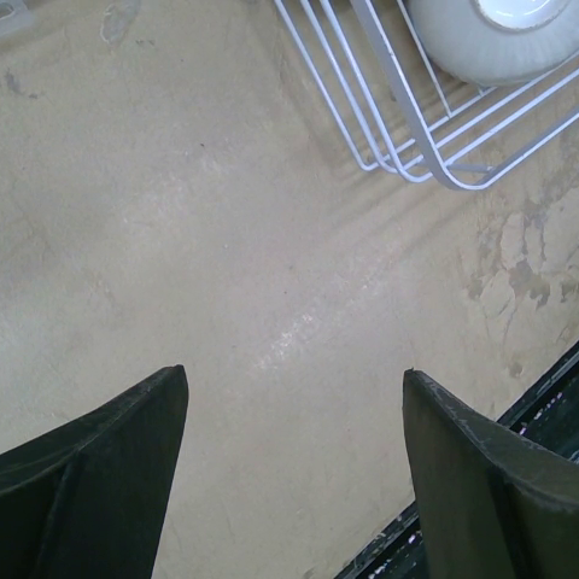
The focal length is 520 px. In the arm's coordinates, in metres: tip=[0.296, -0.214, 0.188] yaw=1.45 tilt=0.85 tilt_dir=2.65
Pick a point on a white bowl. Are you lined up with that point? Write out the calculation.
White bowl: pixel (495, 41)
Spot straight below the gripper: (191, 313)
Gap right in the image ~ 0.150 m
Gap up in the image ~ 0.152 m
Image right, in the arm's axes = (cos(yaw), sin(yaw)) = (cos(1.45), sin(1.45)) = (0.121, 0.993)
Image up, in the arm's axes = (-sin(yaw), cos(yaw)) = (-0.993, 0.121)
Move = gap right * image right + gap up * image up = 0.150 * (0.121, 0.993) + 0.152 * (-0.993, 0.121) = (-0.133, 0.167) m
New position = tip + move = (0.296, -0.214) + (-0.133, 0.167) = (0.163, -0.047) m
Length of the move = sqrt((-0.133)**2 + 0.167**2) = 0.213 m
Lined up (within 0.02 m)? 0.213 >= 0.02, so no
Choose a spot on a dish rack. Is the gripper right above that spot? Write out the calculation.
Dish rack: pixel (460, 117)
Spot straight below the gripper: (191, 313)
Gap right in the image ~ 0.189 m
Gap up in the image ~ 0.135 m
Image right, in the arm's axes = (cos(yaw), sin(yaw)) = (cos(1.45), sin(1.45)) = (0.121, 0.993)
Image up, in the arm's axes = (-sin(yaw), cos(yaw)) = (-0.993, 0.121)
Move = gap right * image right + gap up * image up = 0.189 * (0.121, 0.993) + 0.135 * (-0.993, 0.121) = (-0.111, 0.204) m
New position = tip + move = (0.296, -0.214) + (-0.111, 0.204) = (0.185, -0.010) m
Length of the move = sqrt((-0.111)**2 + 0.204**2) = 0.232 m
Lined up (within 0.02 m)? 0.232 >= 0.02, so no
